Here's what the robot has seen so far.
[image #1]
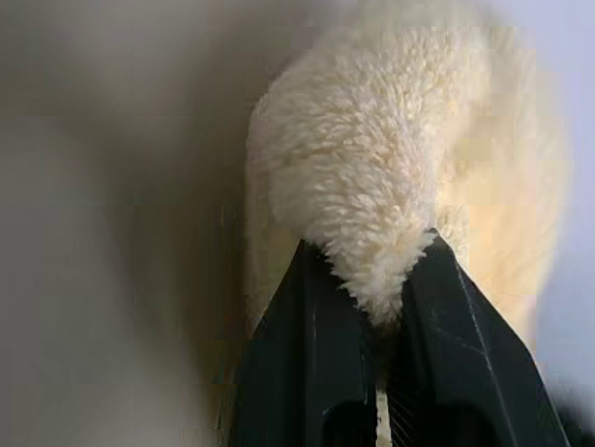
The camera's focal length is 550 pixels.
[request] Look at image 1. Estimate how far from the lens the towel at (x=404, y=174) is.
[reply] about 0.074 metres
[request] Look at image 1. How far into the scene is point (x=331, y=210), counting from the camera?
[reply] about 0.071 metres
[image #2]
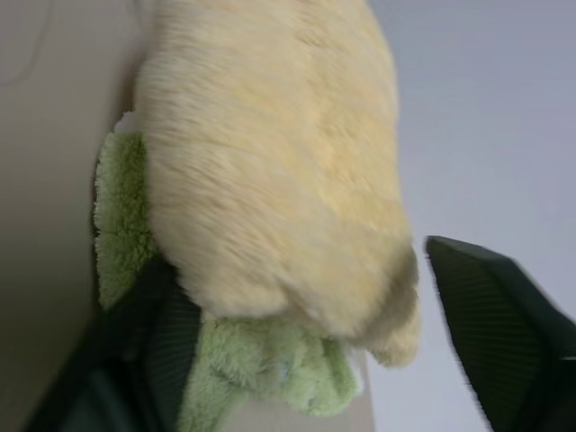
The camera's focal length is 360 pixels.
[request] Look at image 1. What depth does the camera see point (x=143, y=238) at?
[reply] about 0.100 metres
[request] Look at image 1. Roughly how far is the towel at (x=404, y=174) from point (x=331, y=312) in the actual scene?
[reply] about 0.021 metres
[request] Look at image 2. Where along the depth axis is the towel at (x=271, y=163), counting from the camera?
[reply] about 0.074 metres
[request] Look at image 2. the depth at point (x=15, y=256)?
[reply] about 0.091 metres
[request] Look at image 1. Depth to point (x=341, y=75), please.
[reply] about 0.080 metres
